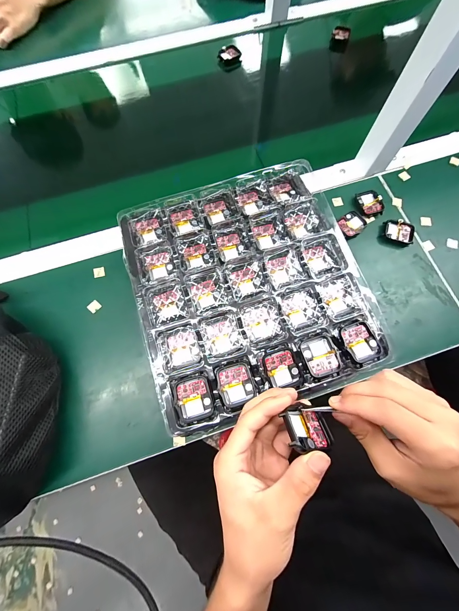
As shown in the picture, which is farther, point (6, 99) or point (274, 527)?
point (6, 99)

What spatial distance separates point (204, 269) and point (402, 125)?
33.7cm

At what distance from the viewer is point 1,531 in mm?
838

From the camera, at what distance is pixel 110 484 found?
90.4 centimetres

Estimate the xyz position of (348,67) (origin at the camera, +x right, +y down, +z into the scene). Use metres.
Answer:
(0.463, -0.927, 0.973)

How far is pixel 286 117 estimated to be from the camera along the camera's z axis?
3.966 ft

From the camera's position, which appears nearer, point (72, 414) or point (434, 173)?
point (72, 414)

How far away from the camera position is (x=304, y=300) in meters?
0.300

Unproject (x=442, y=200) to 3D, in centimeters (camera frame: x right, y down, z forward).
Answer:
(34.7, -17.1, 40.7)

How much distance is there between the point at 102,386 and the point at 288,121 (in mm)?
1410

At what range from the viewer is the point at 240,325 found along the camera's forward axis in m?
0.292

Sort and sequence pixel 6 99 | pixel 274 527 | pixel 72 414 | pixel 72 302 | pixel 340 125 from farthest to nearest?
pixel 6 99
pixel 340 125
pixel 72 302
pixel 72 414
pixel 274 527

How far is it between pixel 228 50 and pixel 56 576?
156.0 centimetres

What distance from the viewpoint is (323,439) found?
8.25 inches

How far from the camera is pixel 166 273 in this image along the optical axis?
1.067 ft

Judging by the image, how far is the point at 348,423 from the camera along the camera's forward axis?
0.223m

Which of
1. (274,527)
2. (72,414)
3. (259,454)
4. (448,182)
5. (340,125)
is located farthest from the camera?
(340,125)

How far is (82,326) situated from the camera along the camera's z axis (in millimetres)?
361

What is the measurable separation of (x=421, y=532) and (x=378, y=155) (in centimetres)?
57.9

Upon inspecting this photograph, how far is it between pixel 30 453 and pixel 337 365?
35.0 cm

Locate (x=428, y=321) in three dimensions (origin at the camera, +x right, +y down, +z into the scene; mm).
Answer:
(287, 23, 360)

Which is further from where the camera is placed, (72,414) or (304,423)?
(72,414)

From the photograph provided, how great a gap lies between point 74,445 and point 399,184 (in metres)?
0.636
